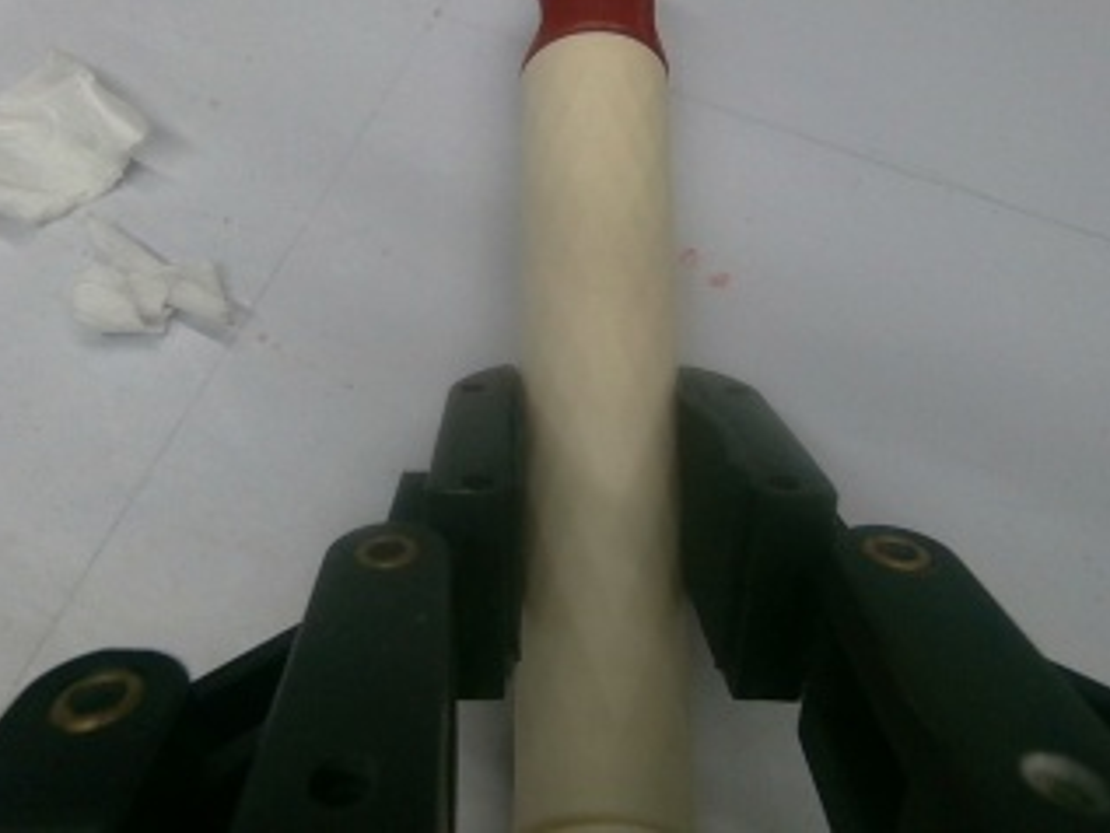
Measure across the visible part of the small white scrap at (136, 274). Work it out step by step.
Real size: about 2.2 cm
Edge pixels: (82, 274), (218, 274)
Size in the image = 218 - 82 = 136 px
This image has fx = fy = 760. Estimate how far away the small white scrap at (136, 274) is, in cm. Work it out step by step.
Distance = focal length * real size / size in the image = 760 * 2.2 / 136 = 12.3 cm
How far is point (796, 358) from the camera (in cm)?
12.3
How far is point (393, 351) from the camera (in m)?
0.12
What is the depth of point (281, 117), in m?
0.14
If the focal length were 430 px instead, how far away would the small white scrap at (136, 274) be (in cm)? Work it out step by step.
Distance = focal length * real size / size in the image = 430 * 2.2 / 136 = 7.0 cm
